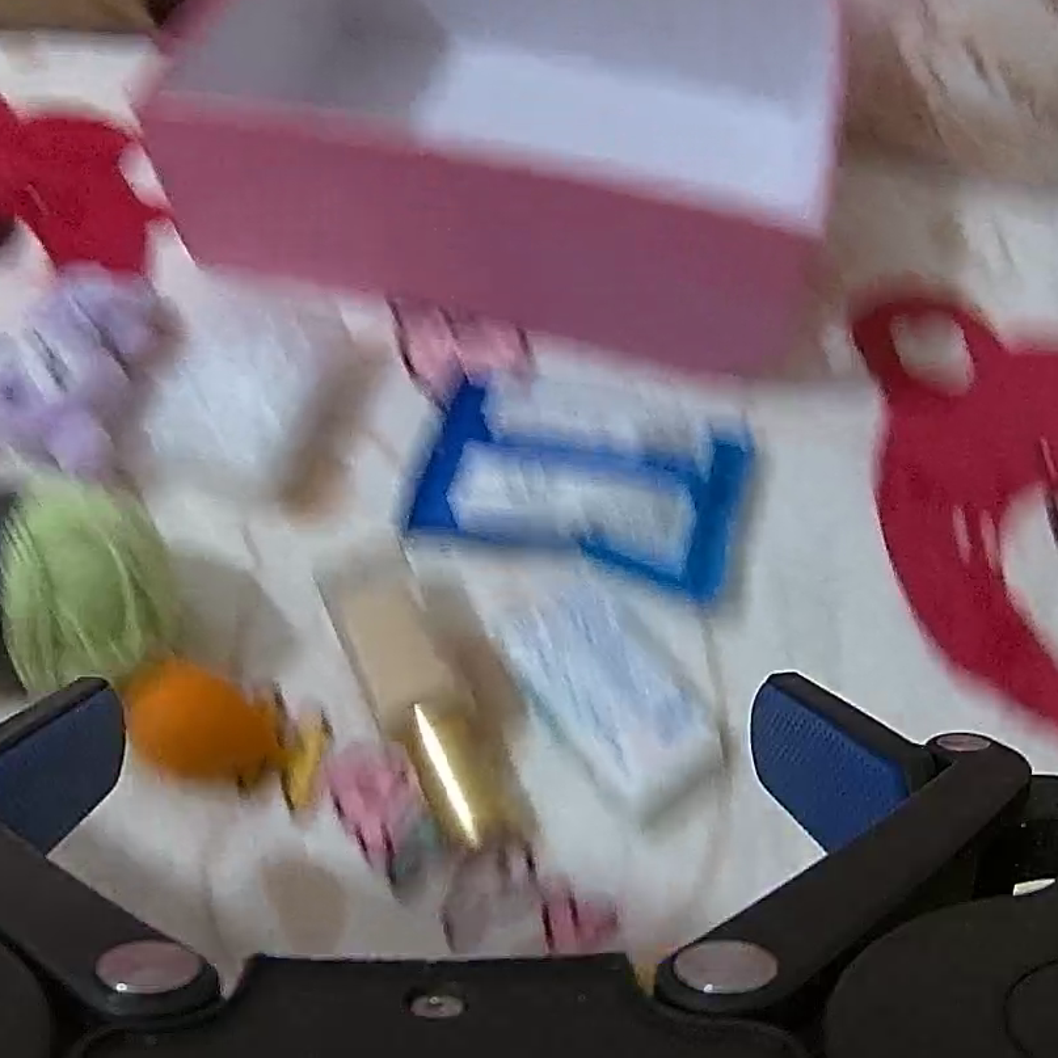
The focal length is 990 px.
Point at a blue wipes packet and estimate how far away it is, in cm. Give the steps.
Location: (546, 466)
Edge pixels: (435, 442), (738, 516)
Size in the image = √((738 − 435)² + (516 − 442)²) = 312 px
Physical size ≈ 12.4 cm
Depth = focal length × physical size ÷ size in the image = 990 × 12.4 ÷ 312 = 39.3 cm
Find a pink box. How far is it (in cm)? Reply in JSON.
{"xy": [552, 123], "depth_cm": 51.1}
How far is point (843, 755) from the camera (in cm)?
10.3
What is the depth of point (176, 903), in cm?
30.5
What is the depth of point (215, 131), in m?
0.379
